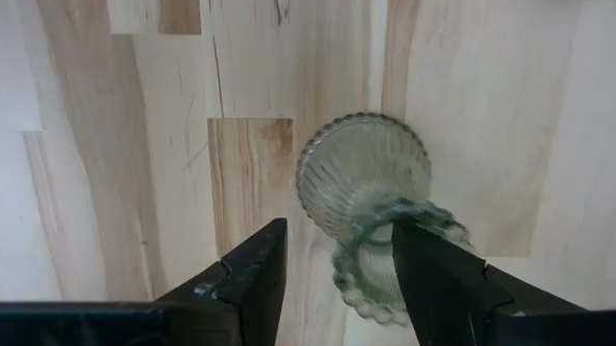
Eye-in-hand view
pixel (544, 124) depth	179 millimetres
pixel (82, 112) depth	180 millimetres
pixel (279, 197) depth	191 millimetres
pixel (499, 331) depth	54 millimetres
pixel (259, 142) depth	183 millimetres
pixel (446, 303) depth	71 millimetres
